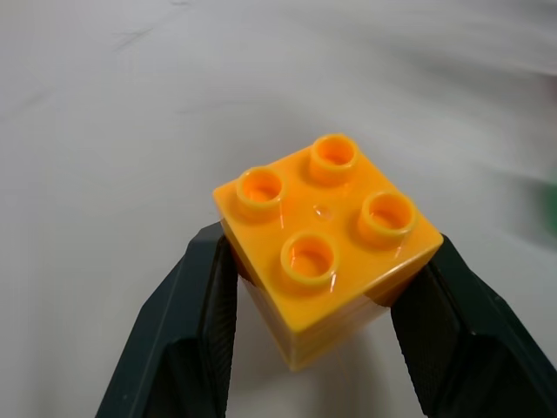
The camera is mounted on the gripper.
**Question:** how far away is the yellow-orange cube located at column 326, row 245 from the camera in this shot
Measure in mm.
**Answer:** 65mm

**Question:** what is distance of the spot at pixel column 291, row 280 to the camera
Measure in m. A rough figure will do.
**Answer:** 0.06m

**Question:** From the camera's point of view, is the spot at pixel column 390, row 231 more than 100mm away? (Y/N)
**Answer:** N

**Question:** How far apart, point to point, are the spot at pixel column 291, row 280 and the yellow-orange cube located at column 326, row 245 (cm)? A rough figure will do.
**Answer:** 1cm

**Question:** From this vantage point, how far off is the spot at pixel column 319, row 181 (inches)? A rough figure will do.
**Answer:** 3in

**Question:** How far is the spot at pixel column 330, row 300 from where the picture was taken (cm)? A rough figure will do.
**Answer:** 6cm

